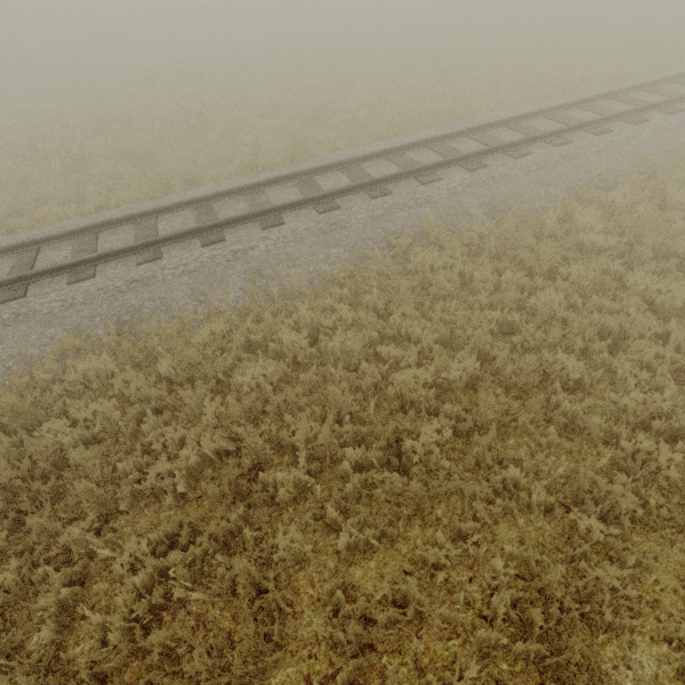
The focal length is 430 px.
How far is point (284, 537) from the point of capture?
4.44m

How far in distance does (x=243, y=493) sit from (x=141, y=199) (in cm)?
1001

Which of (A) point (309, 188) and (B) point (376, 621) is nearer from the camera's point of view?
(B) point (376, 621)

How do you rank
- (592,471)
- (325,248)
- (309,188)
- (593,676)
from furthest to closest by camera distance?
(309,188) > (325,248) > (592,471) > (593,676)

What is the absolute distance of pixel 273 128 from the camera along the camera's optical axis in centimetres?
1587

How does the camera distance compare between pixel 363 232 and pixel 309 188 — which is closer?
pixel 363 232

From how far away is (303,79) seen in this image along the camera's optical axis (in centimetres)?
2095

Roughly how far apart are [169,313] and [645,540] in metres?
7.45

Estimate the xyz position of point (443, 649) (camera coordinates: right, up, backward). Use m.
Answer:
(0.93, -2.81, -3.73)

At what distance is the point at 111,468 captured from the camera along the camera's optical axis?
539cm

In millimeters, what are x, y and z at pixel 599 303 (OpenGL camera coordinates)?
(4069, 614, -6489)

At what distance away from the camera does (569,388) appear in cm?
557

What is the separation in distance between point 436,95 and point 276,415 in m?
15.2

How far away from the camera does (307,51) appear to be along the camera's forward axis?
2526cm

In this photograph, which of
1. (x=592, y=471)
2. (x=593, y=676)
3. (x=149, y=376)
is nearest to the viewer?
(x=593, y=676)

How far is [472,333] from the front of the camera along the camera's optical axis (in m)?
6.25

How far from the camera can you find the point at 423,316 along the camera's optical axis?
23.8 ft

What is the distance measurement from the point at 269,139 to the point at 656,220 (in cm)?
1116

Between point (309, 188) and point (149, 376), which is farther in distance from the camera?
point (309, 188)

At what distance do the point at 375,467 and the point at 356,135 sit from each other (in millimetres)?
11010
